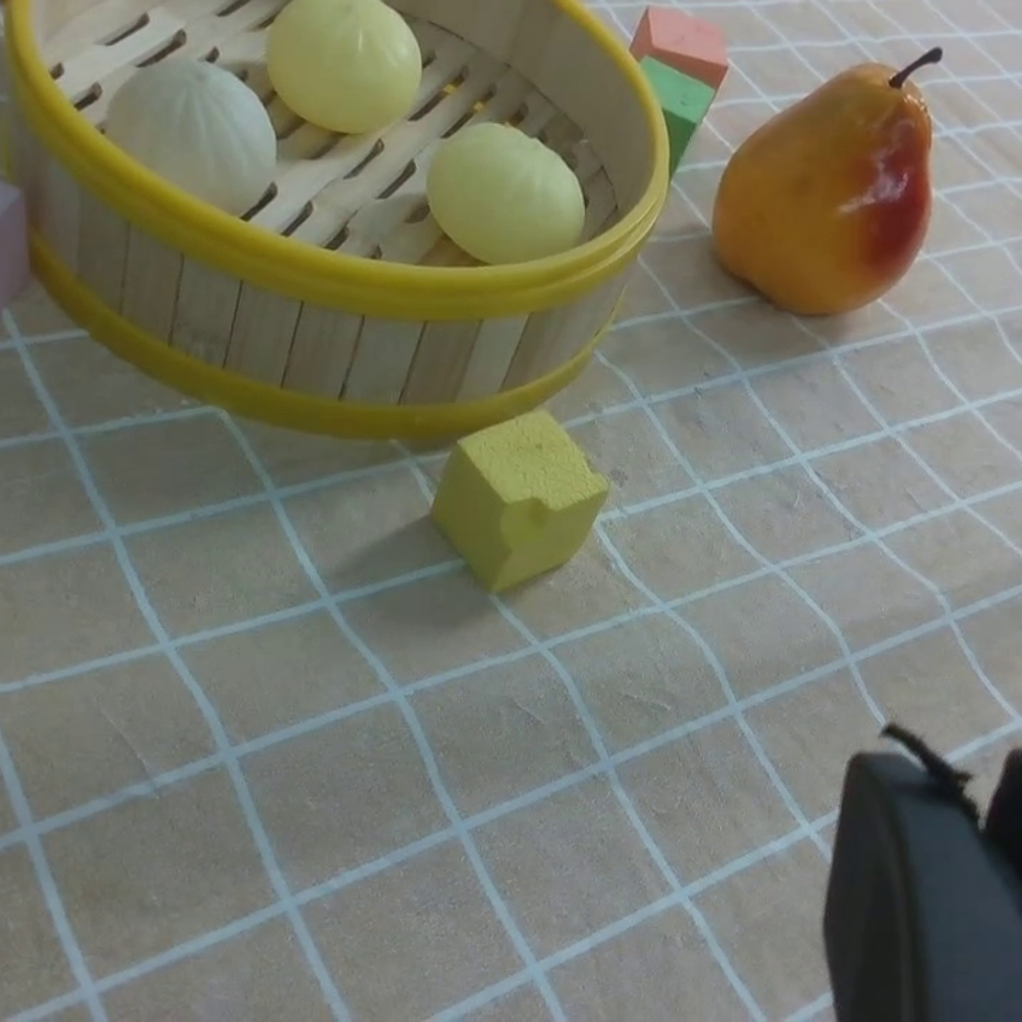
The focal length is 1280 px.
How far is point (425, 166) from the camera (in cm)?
45.7
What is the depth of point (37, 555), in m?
0.341
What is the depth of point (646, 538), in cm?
40.8
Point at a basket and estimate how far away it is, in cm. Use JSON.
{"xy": [307, 310], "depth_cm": 36.4}
